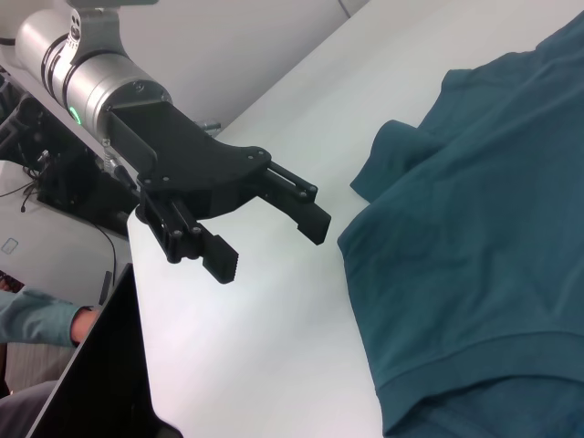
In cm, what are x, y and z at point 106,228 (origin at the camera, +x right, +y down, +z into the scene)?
(-56.6, 2.3, 164.9)

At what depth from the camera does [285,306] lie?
1.449 feet

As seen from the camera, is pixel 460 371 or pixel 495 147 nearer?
pixel 460 371

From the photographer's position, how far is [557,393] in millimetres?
273

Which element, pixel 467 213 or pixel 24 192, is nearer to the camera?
pixel 467 213

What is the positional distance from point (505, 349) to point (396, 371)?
65 mm

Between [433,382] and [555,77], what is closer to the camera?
[433,382]

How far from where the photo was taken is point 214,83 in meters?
0.782

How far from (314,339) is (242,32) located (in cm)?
51.8

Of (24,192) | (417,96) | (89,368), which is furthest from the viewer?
(24,192)

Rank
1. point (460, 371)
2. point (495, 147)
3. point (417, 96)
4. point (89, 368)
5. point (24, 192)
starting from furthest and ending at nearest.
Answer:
point (24, 192)
point (89, 368)
point (417, 96)
point (495, 147)
point (460, 371)

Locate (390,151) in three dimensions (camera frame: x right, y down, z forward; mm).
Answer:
(77, -58, 462)

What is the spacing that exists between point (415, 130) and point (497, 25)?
0.157 m

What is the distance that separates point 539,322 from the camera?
30.1cm

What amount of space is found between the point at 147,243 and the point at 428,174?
1.254ft

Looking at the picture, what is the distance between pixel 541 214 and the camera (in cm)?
34.8

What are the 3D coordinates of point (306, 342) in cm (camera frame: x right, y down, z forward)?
(0.6, 8.8, 40.0)

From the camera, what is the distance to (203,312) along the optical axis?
19.96 inches

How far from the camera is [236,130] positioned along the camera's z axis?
749mm

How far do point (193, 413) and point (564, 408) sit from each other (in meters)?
0.265

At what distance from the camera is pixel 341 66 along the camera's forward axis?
68.1cm

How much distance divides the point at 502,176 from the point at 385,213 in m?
0.090

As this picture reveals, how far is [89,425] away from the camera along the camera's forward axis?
654mm
